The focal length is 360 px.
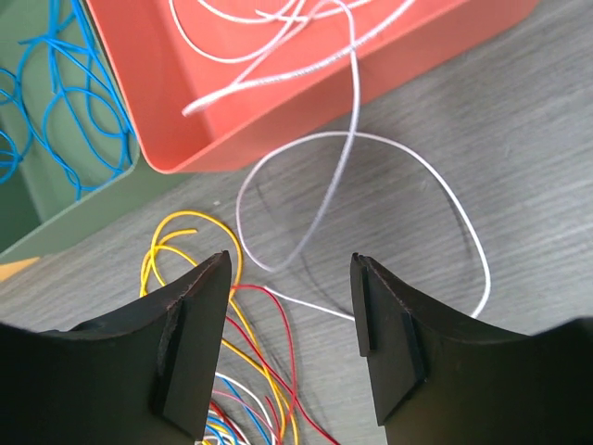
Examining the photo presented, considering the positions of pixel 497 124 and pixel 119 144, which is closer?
pixel 497 124

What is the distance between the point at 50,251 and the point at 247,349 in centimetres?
17.2

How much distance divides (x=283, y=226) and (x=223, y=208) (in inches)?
1.66

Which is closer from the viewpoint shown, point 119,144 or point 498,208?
point 498,208

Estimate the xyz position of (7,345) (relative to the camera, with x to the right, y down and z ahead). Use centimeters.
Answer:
(-3.3, 1.4, 4.1)

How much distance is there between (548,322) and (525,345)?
0.516 ft

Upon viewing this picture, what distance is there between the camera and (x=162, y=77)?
20.2cm

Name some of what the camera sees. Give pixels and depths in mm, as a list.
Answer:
- orange-red plastic tray (162, 102): 194 mm

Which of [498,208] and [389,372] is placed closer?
[389,372]

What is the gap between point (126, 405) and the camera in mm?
65

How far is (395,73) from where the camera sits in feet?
0.52

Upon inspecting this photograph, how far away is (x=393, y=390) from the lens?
0.09 metres

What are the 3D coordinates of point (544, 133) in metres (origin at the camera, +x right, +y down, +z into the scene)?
(0.109, -0.039, 0.158)

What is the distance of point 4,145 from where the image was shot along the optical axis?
0.29 metres

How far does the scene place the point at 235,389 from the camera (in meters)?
0.24

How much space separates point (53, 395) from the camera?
0.159ft

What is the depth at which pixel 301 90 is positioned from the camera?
0.445 feet

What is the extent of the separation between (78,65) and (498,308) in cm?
29.3
